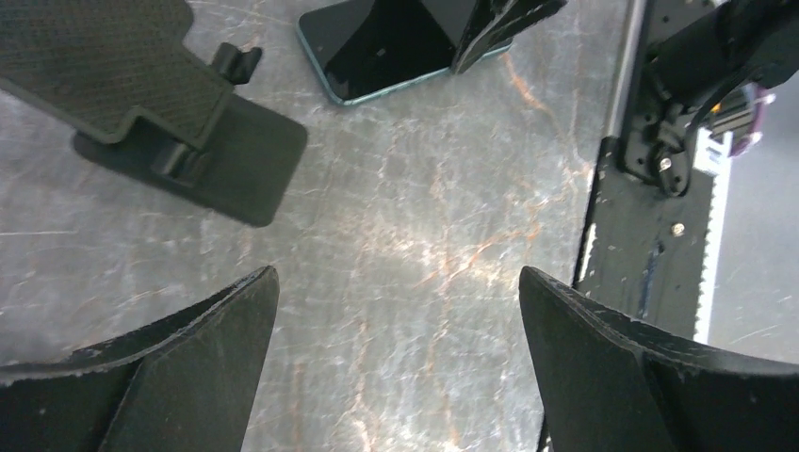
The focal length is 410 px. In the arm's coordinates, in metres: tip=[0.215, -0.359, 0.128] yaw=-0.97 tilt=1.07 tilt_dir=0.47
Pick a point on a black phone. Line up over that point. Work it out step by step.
Black phone: at (381, 42)
Spot straight below the gripper: (360, 287)
Error right in the picture: about 0.009 m
Error up in the picture: about 0.166 m
Picture right, in the arm's axes = (cos(yaw), sin(yaw)) = (cos(-0.97), sin(-0.97)) = (0.565, -0.825)
Picture up, in the arm's axes = (-sin(yaw), cos(yaw)) = (0.825, 0.565)
Move = error right * picture right + error up * picture up = 0.009 * (0.565, -0.825) + 0.166 * (0.825, 0.565) = (0.142, 0.086) m
Target = tip + move = (0.215, -0.359) + (0.142, 0.086) = (0.357, -0.273) m
Length of the move = sqrt(0.142^2 + 0.086^2) = 0.166 m
Lined up to begin with (within 0.02 m)? 0.166 >= 0.02, so no
